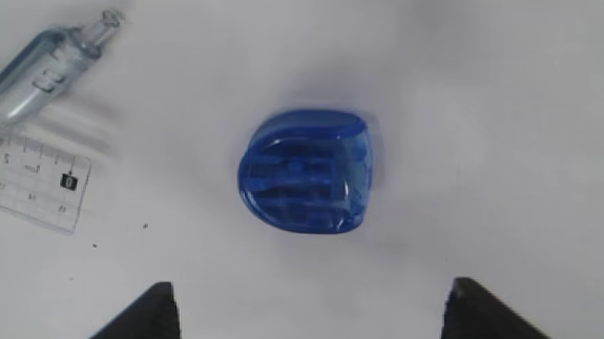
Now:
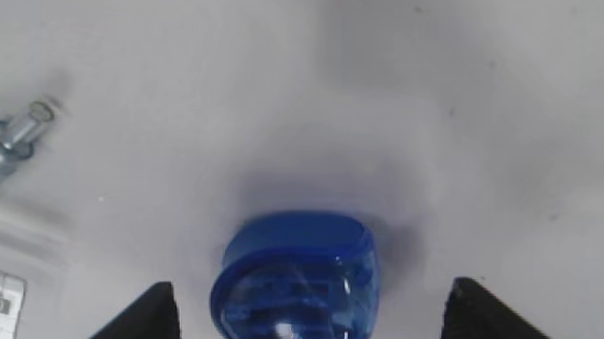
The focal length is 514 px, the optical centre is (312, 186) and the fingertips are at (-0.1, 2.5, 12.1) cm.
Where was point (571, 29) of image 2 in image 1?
out of view
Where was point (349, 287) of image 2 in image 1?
[347, 164]
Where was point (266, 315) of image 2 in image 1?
[282, 187]
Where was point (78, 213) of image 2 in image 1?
[132, 111]
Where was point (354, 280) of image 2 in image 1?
[351, 158]
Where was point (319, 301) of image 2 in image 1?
[324, 176]
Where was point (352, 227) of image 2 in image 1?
[351, 117]
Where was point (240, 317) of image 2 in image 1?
[261, 189]
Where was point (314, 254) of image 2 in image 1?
[320, 133]
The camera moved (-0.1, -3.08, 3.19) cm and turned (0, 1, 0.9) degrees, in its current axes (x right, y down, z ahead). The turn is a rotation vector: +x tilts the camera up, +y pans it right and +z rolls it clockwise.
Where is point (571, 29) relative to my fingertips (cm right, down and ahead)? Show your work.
Match in image 1: out of view, so can't triangulate
Depth ≈ 10.8 cm
Right of the camera = (x - centre x) * depth / focal length = (571 - 312) * 10.8 / 514 = 5.4 cm
Down from the camera = (y - centre y) * depth / focal length = (29 - 186) * 10.8 / 514 = -3.3 cm
From the fingertips = (right, down, depth) - fingertips = (5.4, -3.3, 10.8) - (-0.1, 2.5, 12.1) = (5.5, -5.8, -1.3) cm
If I closed now, would that point be between the fingertips? no
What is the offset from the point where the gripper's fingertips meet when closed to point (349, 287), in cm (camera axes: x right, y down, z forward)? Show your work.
Match in image 1: (347, 164)
Lens distortion: small
Corrected for the turn = (347, 164) rotated by (0, -1, -0.9) degrees = (338, 164)
Parallax in y = 164 - 287 = -123 px
Pixels from centre = 164 - 186 = -22 px
Depth = (focal length * move down - pixels from centre * move ahead) / parallax = (514 * (-3.08) - (-22) * 3.19) / (-123) = (-1583.12 - (-70.18)) / (-123) = -1512.94 / (-123) = 12.3 cm
Right of the camera = (x - centre x) * depth / focal length = (349 - 312) * 12.3 / 514 = 0.9 cm
Down from the camera = (y - centre y) * depth / focal length = (287 - 186) * 12.3 / 514 = 2.4 cm
From the fingertips = (right, down, depth) - fingertips = (0.9, 2.4, 12.3) - (-0.1, 2.5, 12.1) = (1.0, -0.1, 0.2) cm
If I closed now, would that point be between the fingertips? yes
